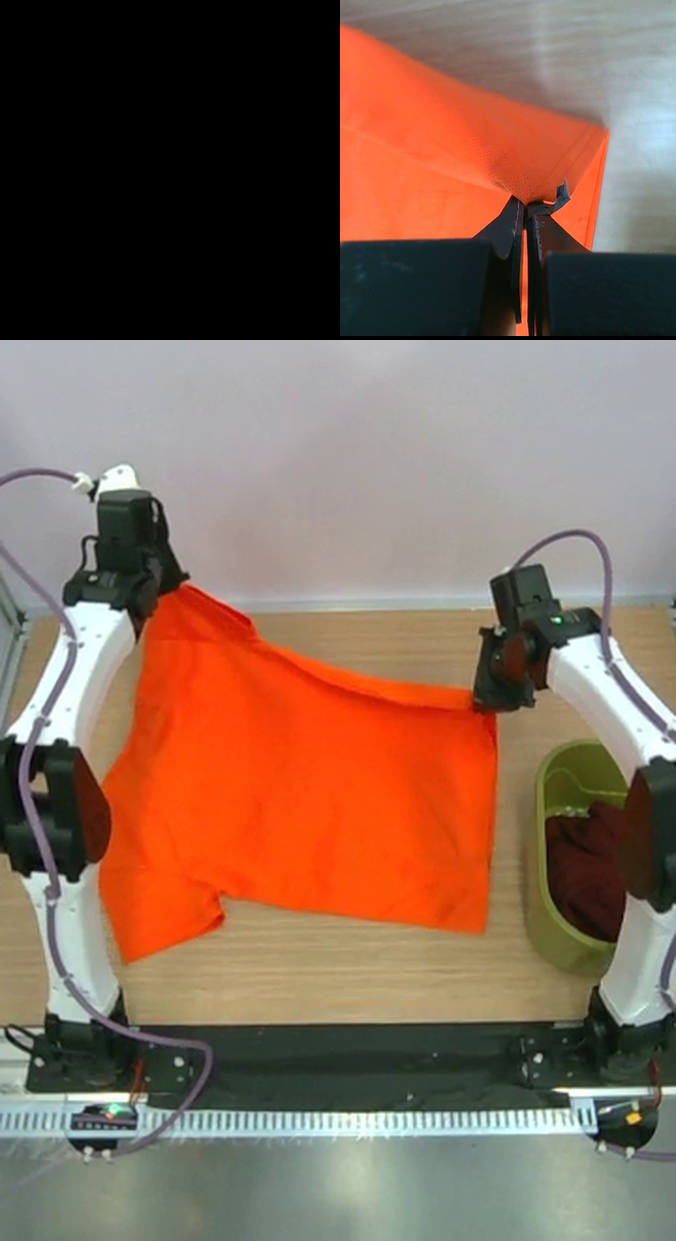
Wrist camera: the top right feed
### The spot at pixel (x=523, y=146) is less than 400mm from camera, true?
yes

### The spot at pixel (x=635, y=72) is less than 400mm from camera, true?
yes

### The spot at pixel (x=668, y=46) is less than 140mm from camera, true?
no

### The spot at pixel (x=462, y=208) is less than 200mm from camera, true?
no

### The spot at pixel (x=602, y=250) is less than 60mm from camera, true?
yes

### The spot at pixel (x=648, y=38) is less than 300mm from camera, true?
yes

